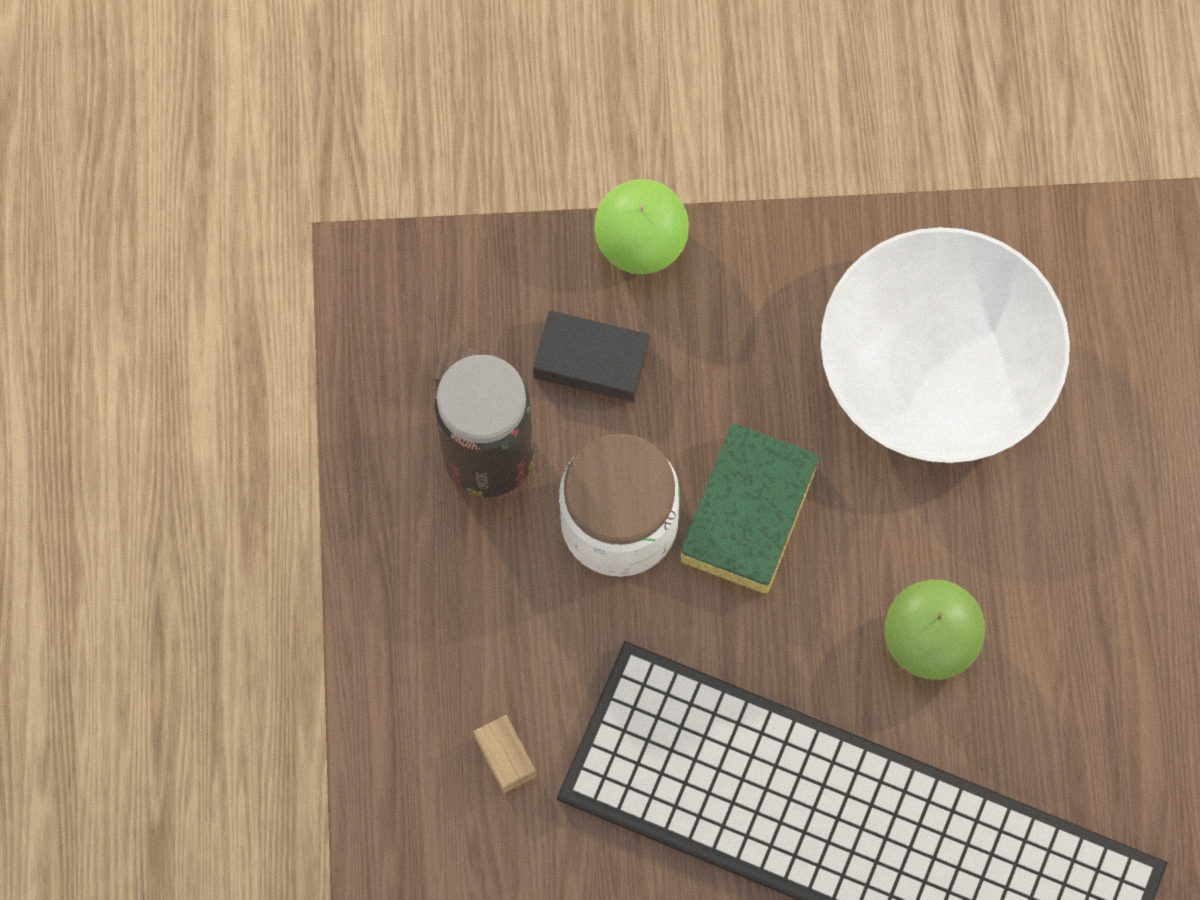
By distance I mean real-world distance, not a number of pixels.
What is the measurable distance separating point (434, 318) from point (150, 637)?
0.79m

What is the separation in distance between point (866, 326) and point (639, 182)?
208mm

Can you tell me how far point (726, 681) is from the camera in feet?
8.22

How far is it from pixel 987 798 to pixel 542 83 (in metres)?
1.21

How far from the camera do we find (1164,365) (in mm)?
2577

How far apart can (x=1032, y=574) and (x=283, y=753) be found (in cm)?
96.1

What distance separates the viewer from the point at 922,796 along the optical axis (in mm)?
2460

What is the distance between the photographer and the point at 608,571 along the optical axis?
8.244ft

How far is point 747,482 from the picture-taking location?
8.266ft

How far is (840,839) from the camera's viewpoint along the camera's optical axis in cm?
245.1

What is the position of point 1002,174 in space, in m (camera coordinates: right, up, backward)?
(0.411, 0.281, -3.395)

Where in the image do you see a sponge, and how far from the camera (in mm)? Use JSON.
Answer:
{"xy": [749, 508], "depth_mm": 2513}

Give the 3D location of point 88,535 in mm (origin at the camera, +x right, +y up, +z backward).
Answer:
(-505, -84, -3287)

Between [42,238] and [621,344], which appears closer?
[621,344]

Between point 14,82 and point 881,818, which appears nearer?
point 881,818

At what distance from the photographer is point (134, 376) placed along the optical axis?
333.6 cm

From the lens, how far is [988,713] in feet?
8.19

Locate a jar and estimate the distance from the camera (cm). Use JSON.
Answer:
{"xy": [485, 425], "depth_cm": 241.0}
